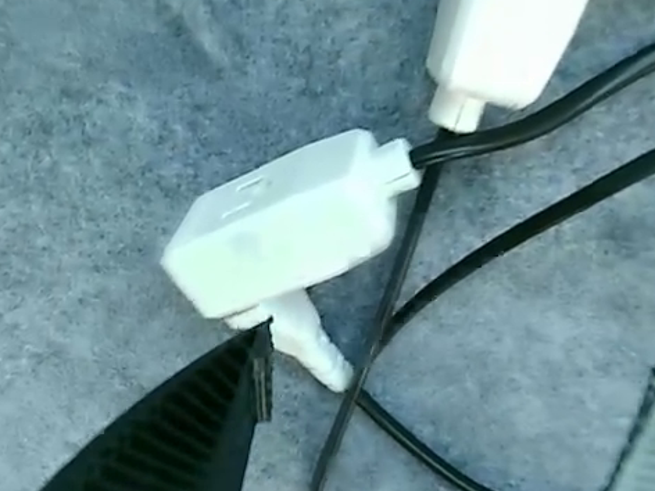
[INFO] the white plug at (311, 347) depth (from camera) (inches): 6.2
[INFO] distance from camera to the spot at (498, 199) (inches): 6.5
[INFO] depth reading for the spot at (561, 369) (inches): 6.9
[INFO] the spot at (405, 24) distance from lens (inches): 6.2
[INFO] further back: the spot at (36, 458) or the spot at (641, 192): spot at (36, 458)
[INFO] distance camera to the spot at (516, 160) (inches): 6.4
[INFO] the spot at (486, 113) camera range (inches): 6.1
